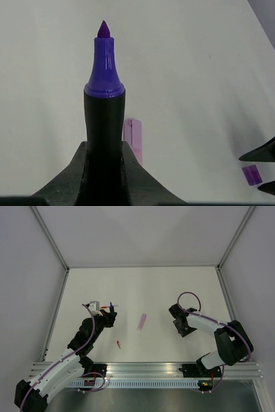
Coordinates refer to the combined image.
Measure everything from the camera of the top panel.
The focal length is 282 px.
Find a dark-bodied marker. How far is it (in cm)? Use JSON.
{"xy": [104, 119], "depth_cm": 11.0}
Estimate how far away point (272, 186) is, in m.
0.436
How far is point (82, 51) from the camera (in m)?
0.406
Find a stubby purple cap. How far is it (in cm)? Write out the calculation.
Position in the image: (252, 174)
Edge pixels: (248, 165), (256, 184)
Size in pixels = sqrt((256 - 248)^2 + (184 - 165)^2) = 21 px
Real size ≈ 3.4 cm
Distance from the camera = focal length * real size / size in pixels = 282 * 3.4 / 21 = 45.7 cm
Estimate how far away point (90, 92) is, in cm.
10.9
